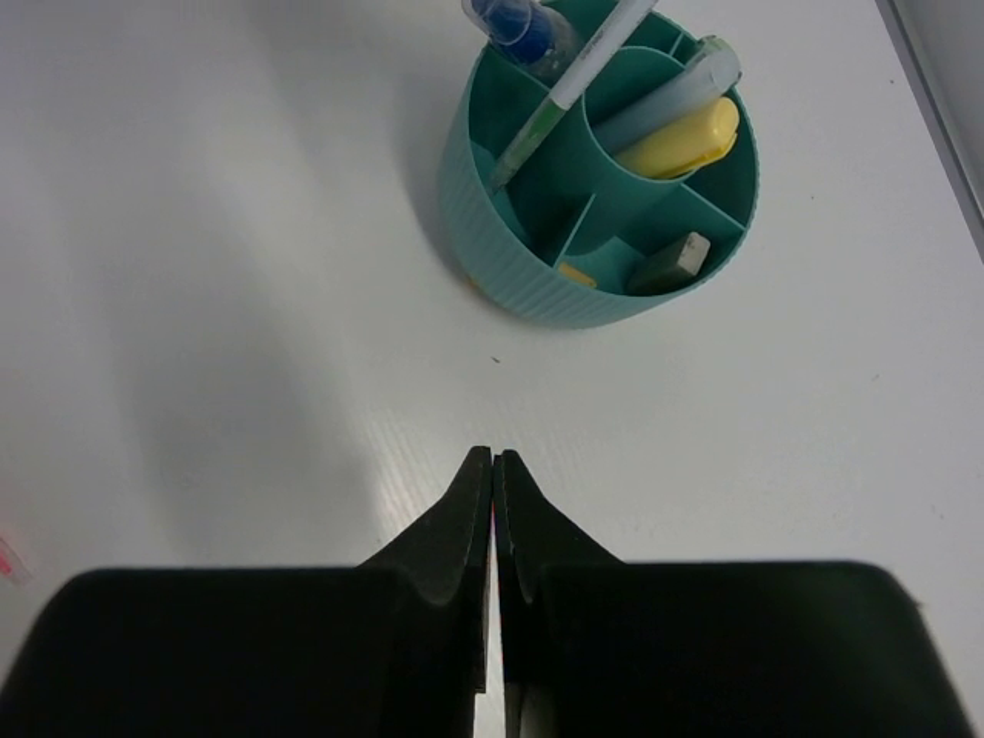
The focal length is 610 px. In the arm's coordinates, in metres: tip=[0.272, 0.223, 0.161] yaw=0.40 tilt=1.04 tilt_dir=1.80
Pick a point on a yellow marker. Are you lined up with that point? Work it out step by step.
Yellow marker: at (698, 139)
Going straight down, the gripper lands at: (403, 470)
Gap right in the image ≈ 0.099 m
Gap up in the image ≈ 0.129 m
Image right, in the arm's axes = (cos(yaw), sin(yaw)) = (cos(0.40), sin(0.40)) = (0.921, 0.389)
Image up, in the arm's axes = (-sin(yaw), cos(yaw)) = (-0.389, 0.921)
Move = gap right * image right + gap up * image up = 0.099 * (0.921, 0.389) + 0.129 * (-0.389, 0.921) = (0.041, 0.157) m
New position = tip + move = (0.272, 0.223) + (0.041, 0.157) = (0.313, 0.380) m
Length of the move = sqrt(0.041^2 + 0.157^2) = 0.162 m
Lined up (within 0.02 m)? 0.162 >= 0.02, so no
